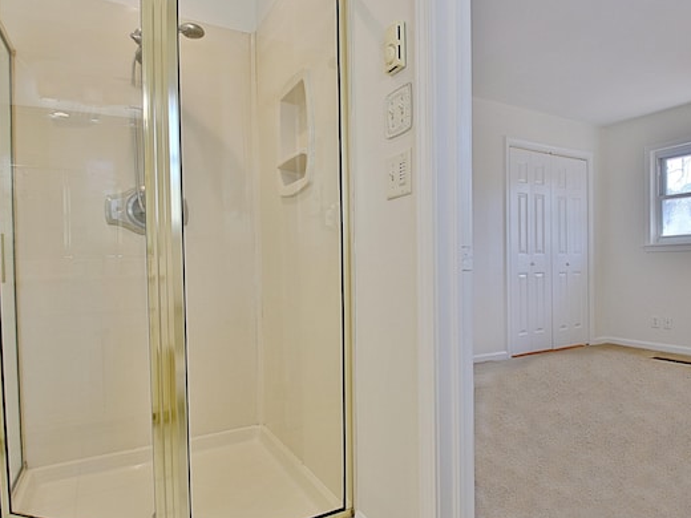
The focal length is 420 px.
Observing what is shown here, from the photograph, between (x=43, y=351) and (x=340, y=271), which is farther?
(x=43, y=351)

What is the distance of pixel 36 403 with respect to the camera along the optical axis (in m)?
1.76

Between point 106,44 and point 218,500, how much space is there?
1.95 meters

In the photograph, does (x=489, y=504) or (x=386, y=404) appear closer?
(x=386, y=404)

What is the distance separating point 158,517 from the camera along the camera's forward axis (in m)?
1.23

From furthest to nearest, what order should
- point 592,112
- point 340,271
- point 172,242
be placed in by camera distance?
point 592,112 > point 340,271 > point 172,242

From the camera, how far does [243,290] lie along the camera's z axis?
2.15 m

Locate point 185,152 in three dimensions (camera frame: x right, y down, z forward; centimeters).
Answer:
(-65, -43, 171)

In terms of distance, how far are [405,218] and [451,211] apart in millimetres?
147

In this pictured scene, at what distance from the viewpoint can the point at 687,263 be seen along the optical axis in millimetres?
4066

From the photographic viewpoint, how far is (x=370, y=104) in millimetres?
1354

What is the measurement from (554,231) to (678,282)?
1199 millimetres

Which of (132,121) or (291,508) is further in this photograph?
(132,121)

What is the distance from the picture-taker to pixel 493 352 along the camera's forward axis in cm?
390

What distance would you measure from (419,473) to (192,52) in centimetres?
180

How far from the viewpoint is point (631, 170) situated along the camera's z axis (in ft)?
14.8

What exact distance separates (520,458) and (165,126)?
2010mm

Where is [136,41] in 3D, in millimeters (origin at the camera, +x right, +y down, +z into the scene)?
(-778, -804, 1573)

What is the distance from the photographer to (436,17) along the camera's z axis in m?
1.09

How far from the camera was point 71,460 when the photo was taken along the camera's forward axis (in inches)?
70.1

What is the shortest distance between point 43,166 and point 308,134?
1141 millimetres

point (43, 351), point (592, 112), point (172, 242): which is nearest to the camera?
point (172, 242)

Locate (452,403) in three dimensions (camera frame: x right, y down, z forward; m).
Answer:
(0.27, 0.37, 1.07)
